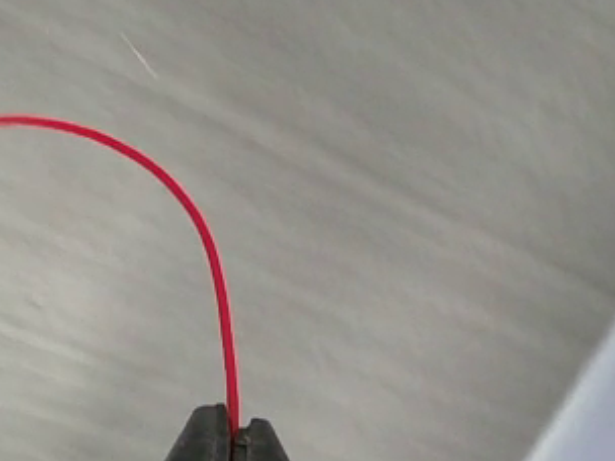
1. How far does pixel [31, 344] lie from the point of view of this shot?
Estimated at 29.2 centimetres.
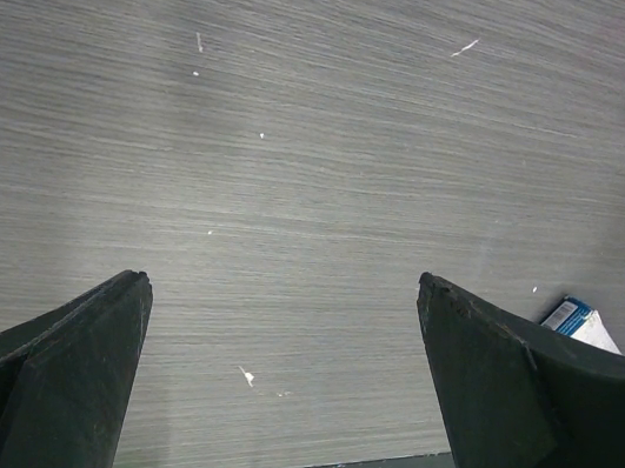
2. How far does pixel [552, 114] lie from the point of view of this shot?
Estimated at 37.6 centimetres.
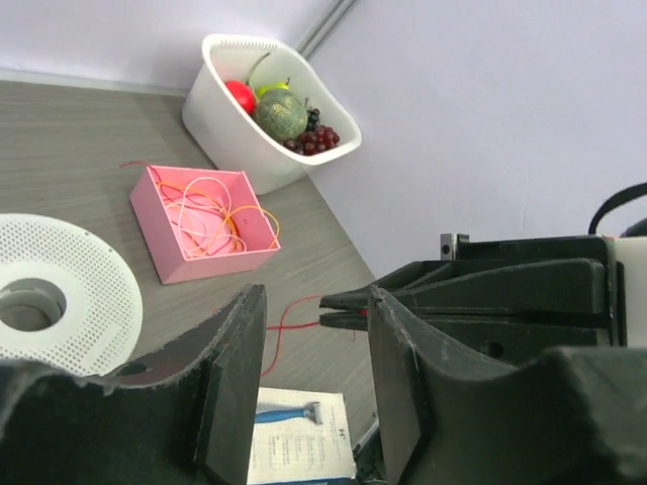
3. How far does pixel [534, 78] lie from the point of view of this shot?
Estimated at 69.6 centimetres.
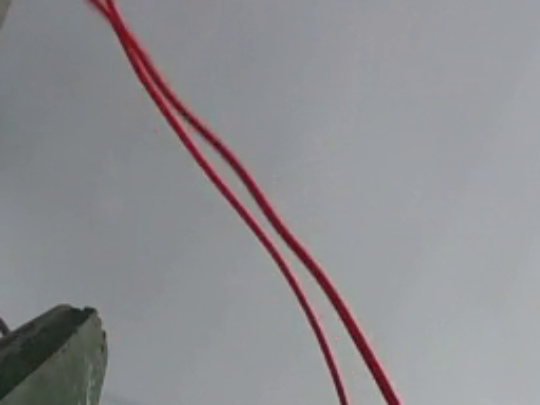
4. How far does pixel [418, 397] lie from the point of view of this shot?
Estimated at 94.5 centimetres.
